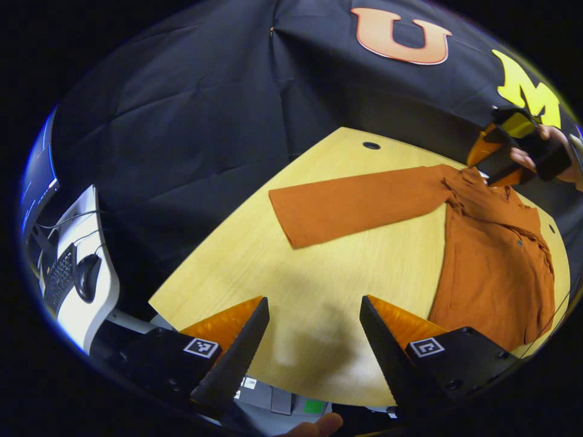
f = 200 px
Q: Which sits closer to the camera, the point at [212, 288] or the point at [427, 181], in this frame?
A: point at [212, 288]
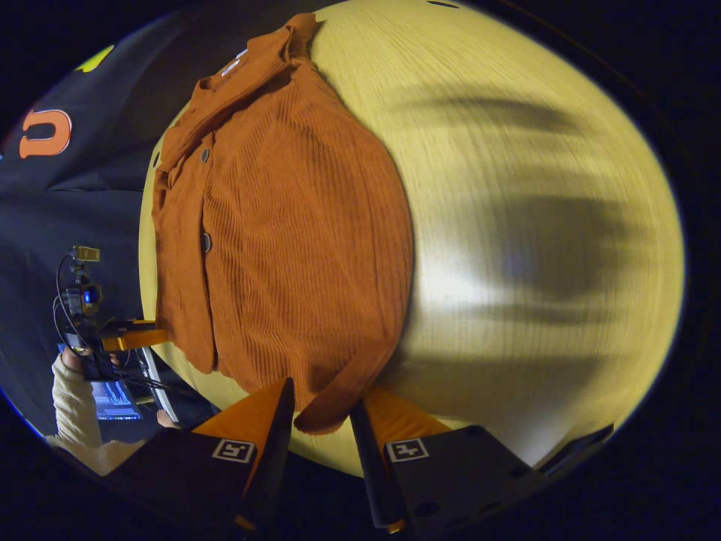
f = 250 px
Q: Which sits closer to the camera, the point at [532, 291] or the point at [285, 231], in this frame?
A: point at [532, 291]
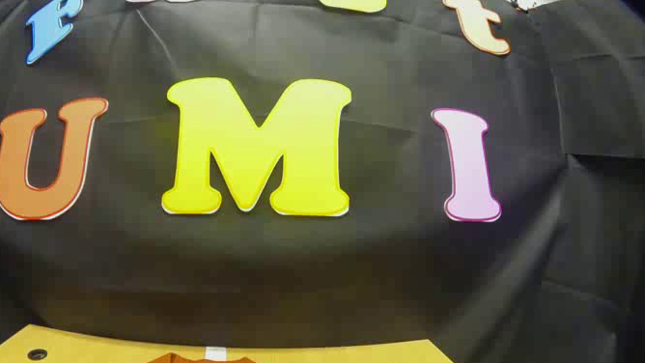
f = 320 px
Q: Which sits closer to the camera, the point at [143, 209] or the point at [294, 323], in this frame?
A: point at [143, 209]
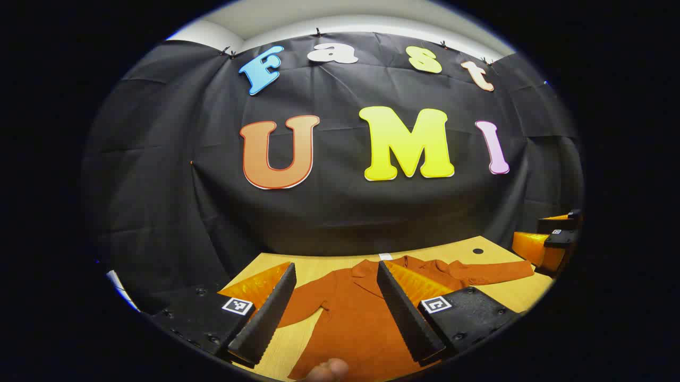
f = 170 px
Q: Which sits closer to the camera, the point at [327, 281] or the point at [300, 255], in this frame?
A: point at [327, 281]
